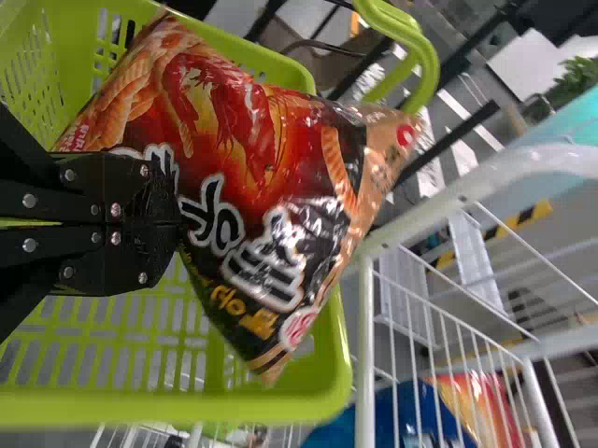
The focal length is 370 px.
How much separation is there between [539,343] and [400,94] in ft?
12.321

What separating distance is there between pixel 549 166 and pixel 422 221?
3.53 inches

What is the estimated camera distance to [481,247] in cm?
170.4

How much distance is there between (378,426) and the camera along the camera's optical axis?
0.359 metres

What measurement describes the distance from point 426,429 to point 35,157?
0.360 metres

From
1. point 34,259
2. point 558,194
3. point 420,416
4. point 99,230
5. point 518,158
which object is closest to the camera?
point 34,259

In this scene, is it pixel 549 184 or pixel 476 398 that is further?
pixel 549 184

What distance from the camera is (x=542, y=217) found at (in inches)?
65.42

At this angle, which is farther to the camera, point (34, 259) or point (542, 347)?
point (542, 347)

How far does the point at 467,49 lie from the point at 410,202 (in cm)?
123.1

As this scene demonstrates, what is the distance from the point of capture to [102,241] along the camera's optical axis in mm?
125

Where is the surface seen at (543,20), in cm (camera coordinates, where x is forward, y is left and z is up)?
(133.2, -87.6, 74.0)

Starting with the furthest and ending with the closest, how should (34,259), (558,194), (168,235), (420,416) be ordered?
1. (558,194)
2. (420,416)
3. (168,235)
4. (34,259)

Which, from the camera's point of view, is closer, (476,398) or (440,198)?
(440,198)

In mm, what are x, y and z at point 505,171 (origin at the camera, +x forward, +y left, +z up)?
(246, -135, 34)

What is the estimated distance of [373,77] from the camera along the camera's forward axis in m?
3.559

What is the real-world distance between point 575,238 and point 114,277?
1.792m

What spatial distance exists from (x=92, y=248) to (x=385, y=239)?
228mm

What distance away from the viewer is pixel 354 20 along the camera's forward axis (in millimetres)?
3631

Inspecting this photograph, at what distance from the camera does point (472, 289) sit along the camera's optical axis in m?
1.434

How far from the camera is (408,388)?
1.189 ft

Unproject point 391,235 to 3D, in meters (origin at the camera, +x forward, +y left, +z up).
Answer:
(0.299, -0.071, -0.011)

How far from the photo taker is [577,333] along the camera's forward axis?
1.236ft
